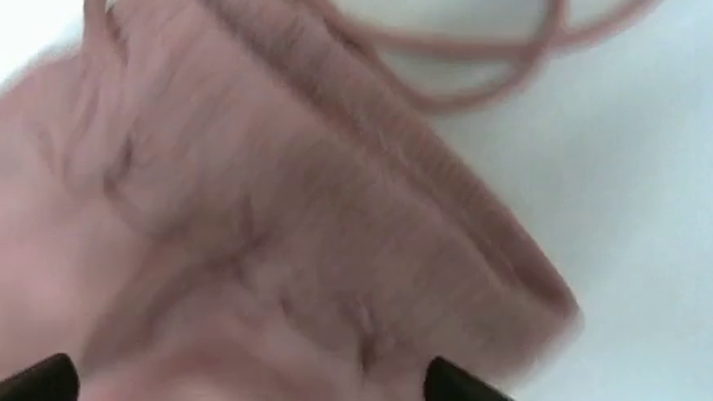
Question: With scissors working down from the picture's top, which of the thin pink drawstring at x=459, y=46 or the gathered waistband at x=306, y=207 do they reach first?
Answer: the thin pink drawstring

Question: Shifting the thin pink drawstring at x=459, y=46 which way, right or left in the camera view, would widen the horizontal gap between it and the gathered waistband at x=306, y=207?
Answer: right

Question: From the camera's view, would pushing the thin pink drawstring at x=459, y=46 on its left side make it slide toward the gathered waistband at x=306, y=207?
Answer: no

